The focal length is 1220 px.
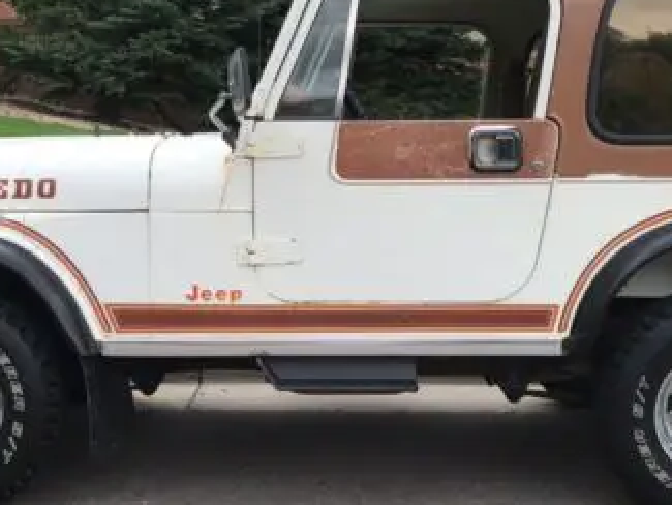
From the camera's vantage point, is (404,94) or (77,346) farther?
(404,94)

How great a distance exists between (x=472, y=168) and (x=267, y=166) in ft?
2.51

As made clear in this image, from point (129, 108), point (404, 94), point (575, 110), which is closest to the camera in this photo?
point (575, 110)

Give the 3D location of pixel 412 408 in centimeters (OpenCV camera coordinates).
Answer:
(40, 82, 643)

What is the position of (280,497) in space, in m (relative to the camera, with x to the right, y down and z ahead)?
(-0.23, 1.00, 4.99)

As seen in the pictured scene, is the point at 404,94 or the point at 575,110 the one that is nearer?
the point at 575,110

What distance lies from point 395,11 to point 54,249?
70.0 inches

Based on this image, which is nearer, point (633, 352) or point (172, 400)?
point (633, 352)

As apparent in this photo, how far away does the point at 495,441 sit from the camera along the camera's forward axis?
581 cm

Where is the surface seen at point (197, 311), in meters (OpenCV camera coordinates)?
(-0.53, 0.22, 4.63)

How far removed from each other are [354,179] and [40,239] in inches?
47.8

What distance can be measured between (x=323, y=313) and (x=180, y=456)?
52.6 inches

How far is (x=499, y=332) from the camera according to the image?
4597 mm

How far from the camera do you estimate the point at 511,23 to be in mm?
5197

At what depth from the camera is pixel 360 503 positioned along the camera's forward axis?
491cm

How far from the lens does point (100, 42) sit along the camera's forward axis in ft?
56.4

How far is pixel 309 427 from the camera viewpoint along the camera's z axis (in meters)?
6.06

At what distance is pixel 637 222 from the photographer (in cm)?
452

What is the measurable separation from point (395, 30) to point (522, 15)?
71cm

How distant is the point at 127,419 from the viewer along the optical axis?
203 inches

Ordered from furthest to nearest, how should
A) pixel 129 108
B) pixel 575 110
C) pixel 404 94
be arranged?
pixel 129 108, pixel 404 94, pixel 575 110

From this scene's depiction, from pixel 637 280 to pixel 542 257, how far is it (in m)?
0.50

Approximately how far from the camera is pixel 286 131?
14.9ft
